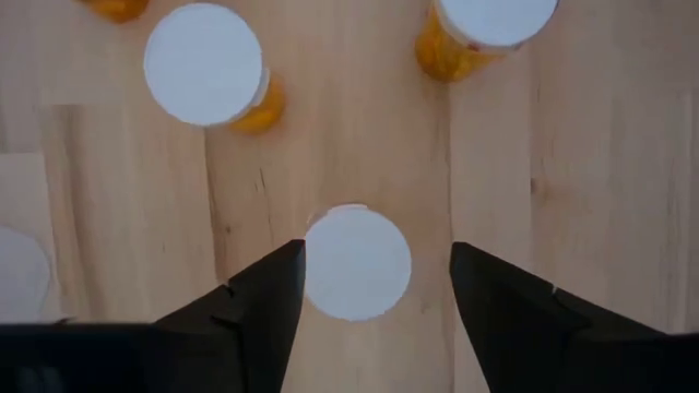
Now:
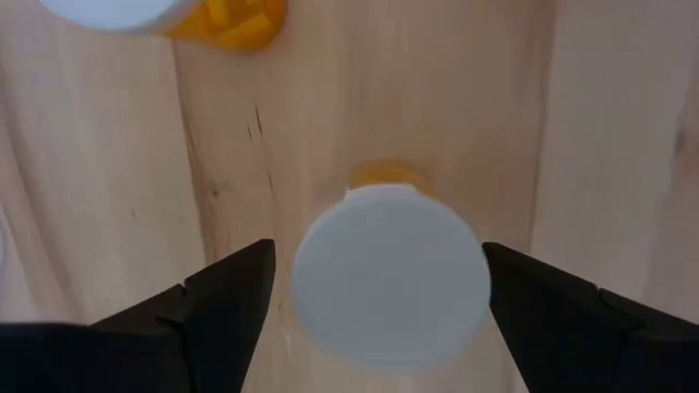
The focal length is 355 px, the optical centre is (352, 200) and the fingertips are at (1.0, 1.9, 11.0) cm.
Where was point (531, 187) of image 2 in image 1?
[448, 217]
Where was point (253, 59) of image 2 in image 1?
[259, 138]
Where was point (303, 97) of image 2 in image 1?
[293, 163]
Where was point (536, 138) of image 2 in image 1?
[447, 185]
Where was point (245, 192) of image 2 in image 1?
[250, 229]
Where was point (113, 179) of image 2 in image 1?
[148, 221]
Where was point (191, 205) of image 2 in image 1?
[209, 240]
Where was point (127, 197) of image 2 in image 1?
[158, 234]
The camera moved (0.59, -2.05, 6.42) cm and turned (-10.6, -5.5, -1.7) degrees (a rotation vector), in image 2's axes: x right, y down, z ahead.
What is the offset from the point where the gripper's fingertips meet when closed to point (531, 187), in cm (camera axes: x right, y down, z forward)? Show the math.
Match in image 1: (448, 217)
Lens distortion: small
Without the rotation = (448, 217) rotated by (10.6, 5.5, 1.7) degrees = (487, 154)
Disparity in x = 487 - 531 = -44 px
Pixels from centre = 487 - 352 = 135 px
Depth = (focal length * move right - pixels from centre * move ahead) / disparity = (355 * 0.59 - 135 * 6.42) / (-44) = (209.45 - 866.7) / (-44) = -657.25 / (-44) = 14.9 cm
Right of the camera = (x - centre x) * depth / focal length = (531 - 352) * 14.9 / 355 = 7.5 cm
Down from the camera = (y - centre y) * depth / focal length = (187 - 200) * 14.9 / 355 = -0.5 cm
Offset = (right, down, depth) - fingertips = (7.5, -0.5, 14.9) - (1.0, 1.9, 11.0) = (6.5, -2.4, 3.9) cm
If I closed now, would that point be between the fingertips? no
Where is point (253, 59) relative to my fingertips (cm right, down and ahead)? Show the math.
Match in image 1: (259, 138)
Lens distortion: small
Without the rotation = (259, 138) rotated by (10.6, 5.5, 1.7) degrees = (294, 67)
Disparity in x = 294 - 253 = 41 px
Pixels from centre = 294 - 352 = -58 px
Depth = (focal length * move right - pixels from centre * move ahead) / disparity = (355 * 0.59 - (-58) * 6.42) / 41 = (209.45 - (-372.36)) / 41 = 581.81 / 41 = 14.2 cm
Right of the camera = (x - centre x) * depth / focal length = (253 - 352) * 14.2 / 355 = -4.0 cm
Down from the camera = (y - centre y) * depth / focal length = (59 - 200) * 14.2 / 355 = -5.6 cm
Offset = (right, down, depth) - fingertips = (-4.0, -5.6, 14.2) - (1.0, 1.9, 11.0) = (-5.0, -7.5, 3.2) cm
If I closed now, would that point be between the fingertips? no
